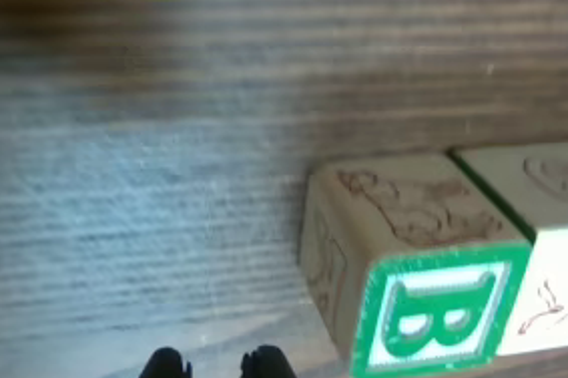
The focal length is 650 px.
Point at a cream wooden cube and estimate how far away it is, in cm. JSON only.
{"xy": [416, 252], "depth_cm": 10.6}
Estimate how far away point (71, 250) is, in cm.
12.8
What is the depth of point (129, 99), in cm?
11.4
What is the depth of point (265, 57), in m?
0.12
